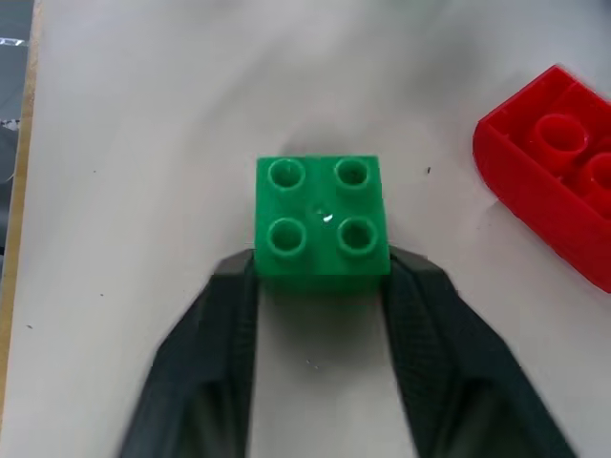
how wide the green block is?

roughly 1.2in

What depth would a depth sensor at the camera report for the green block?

roughly 3.4in

